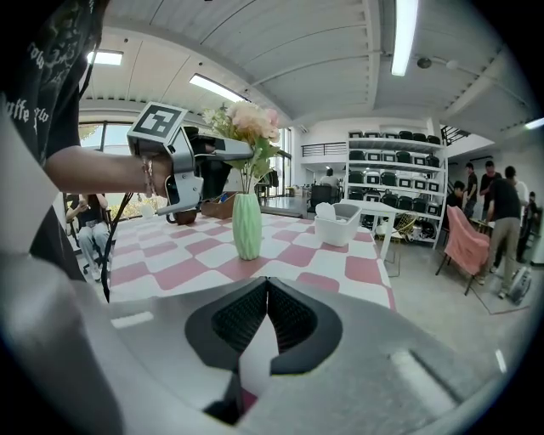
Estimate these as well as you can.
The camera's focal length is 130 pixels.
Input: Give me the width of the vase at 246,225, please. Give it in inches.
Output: I'd put it at 2.1 inches.
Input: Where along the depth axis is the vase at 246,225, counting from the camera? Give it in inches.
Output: 8.4 inches, roughly.
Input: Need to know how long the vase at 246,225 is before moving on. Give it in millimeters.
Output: Best guess, 124 millimeters.
